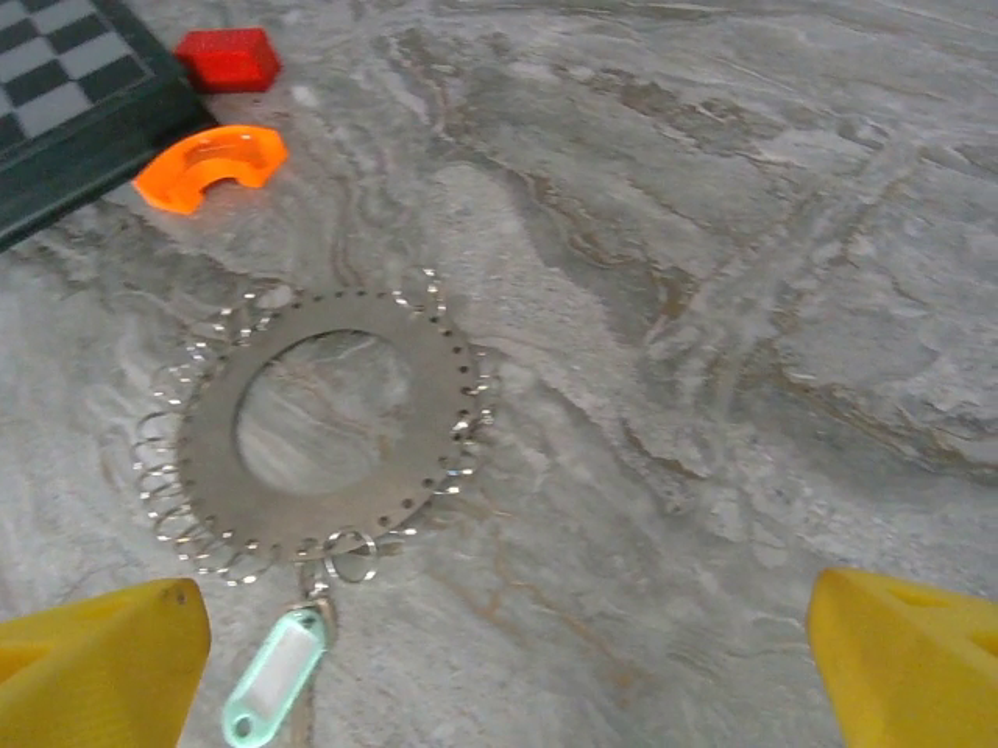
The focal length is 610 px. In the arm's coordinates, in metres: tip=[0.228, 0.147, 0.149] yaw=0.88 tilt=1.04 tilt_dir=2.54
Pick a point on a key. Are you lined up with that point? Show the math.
Key: at (273, 678)
Going straight down, the gripper lands at: (566, 698)
Gap right in the picture ≈ -0.106 m
Gap up in the picture ≈ 0.009 m
Picture right, in the arm's axes = (cos(yaw), sin(yaw)) = (cos(0.88), sin(0.88)) = (0.637, 0.771)
Picture up, in the arm's axes = (-sin(yaw), cos(yaw)) = (-0.771, 0.637)
Move = gap right × picture right + gap up × picture up = -0.106 × (0.637, 0.771) + 0.009 × (-0.771, 0.637) = (-0.074, -0.076) m
New position = tip + move = (0.228, 0.147) + (-0.074, -0.076) = (0.154, 0.071) m
Length of the move = √((-0.074)² + (-0.076)²) = 0.106 m
Lined up (within 0.02 m)? 0.106 ≥ 0.02, so no
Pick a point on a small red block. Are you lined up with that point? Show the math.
Small red block: at (228, 58)
Going straight down, the gripper lands at: (566, 698)
Gap right in the picture ≈ -0.196 m
Gap up in the picture ≈ 0.380 m
Picture right, in the arm's axes = (cos(yaw), sin(yaw)) = (cos(0.88), sin(0.88)) = (0.637, 0.771)
Picture up, in the arm's axes = (-sin(yaw), cos(yaw)) = (-0.771, 0.637)
Move = gap right × picture right + gap up × picture up = -0.196 × (0.637, 0.771) + 0.380 × (-0.771, 0.637) = (-0.418, 0.091) m
New position = tip + move = (0.228, 0.147) + (-0.418, 0.091) = (-0.190, 0.238) m
Length of the move = √((-0.418)² + 0.091²) = 0.428 m
Lined up (within 0.02 m)? 0.428 ≥ 0.02, so no
